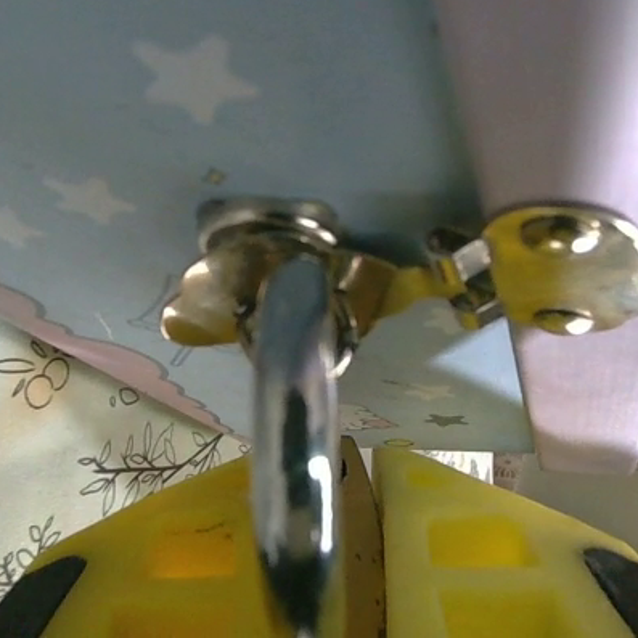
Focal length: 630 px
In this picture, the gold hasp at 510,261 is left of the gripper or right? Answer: right
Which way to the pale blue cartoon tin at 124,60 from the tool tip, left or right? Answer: left
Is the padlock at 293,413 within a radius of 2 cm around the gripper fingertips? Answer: Nope
